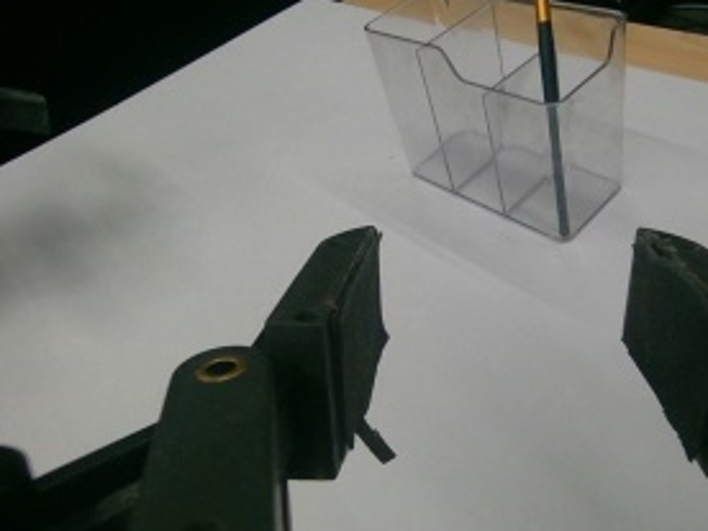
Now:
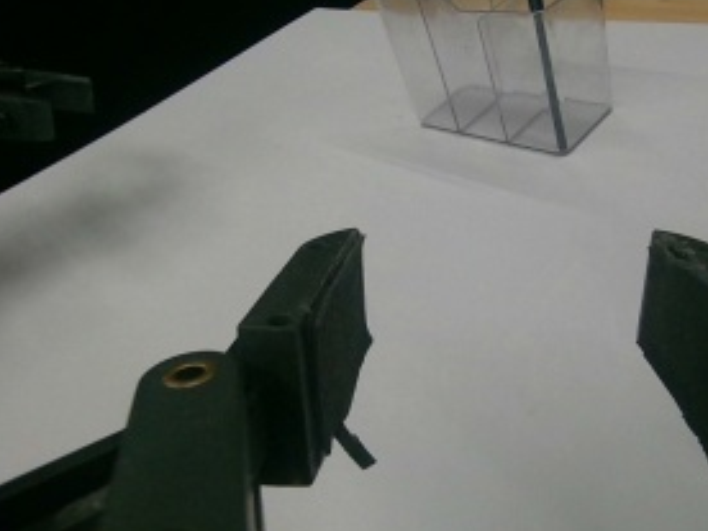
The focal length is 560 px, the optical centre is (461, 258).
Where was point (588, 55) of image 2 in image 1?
[602, 138]
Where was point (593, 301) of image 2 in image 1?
[585, 444]
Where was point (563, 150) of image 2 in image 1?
[564, 235]
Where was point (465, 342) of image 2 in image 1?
[442, 477]
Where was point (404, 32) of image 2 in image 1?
[400, 83]
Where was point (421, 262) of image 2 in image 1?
[402, 360]
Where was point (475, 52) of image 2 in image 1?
[478, 123]
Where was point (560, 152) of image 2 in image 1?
[561, 238]
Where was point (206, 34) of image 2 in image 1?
[190, 10]
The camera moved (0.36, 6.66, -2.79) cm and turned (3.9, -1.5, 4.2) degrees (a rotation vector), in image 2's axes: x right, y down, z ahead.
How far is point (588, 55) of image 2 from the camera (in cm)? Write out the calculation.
In image 1: (602, 138)
Lens distortion: small
Corrected for the turn = (602, 138) rotated by (-3.9, 1.5, -4.2) degrees = (608, 166)
Parallax in y = 166 - 55 = 111 px
Pixels from centre = 166 - 258 = -92 px
Depth = (focal length · move down - pixels from centre · move ahead) / parallax = (560 · 6.66 - (-92) · (-2.79)) / 111 = (3729.6 - 256.68) / 111 = 3472.92 / 111 = 31.3 cm
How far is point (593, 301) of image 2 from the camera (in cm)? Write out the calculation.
In image 1: (585, 444)
Lens distortion: small
Corrected for the turn = (585, 444) rotated by (-3.9, 1.5, -4.2) degrees = (619, 478)
Parallax in y = 478 - 301 = 177 px
Pixels from centre = 478 - 258 = 220 px
Depth = (focal length · move down - pixels from centre · move ahead) / parallax = (560 · 6.66 - 220 · (-2.79)) / 177 = (3729.6 - (-613.8)) / 177 = 4343.4 / 177 = 24.5 cm
